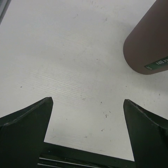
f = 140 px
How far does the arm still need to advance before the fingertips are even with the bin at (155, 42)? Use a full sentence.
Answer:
Projected onto the approach axis, the distance from the fingertips to the bin at (155, 42) comes to 18.4 centimeters.
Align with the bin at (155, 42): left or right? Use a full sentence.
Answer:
Relative to the gripper, the bin at (155, 42) is on the right.
